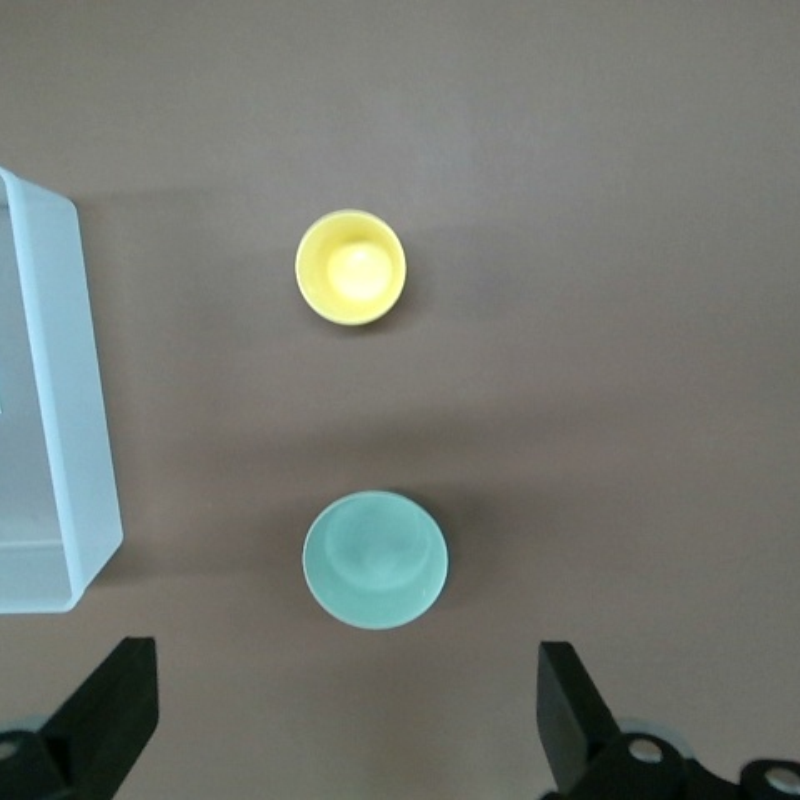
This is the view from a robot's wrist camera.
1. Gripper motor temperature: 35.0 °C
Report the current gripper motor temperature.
35.0 °C
2. After going 200 mm forward, am I still short of the bowl at 374,559?
yes
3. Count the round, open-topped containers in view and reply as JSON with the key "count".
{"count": 2}
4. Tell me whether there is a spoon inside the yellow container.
No, it's empty.
5. Is the gripper currently to the right of the cup at 350,269, so that it must move left?
yes
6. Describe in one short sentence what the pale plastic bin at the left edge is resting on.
The pale plastic bin is resting on a plain grey-brown surface.
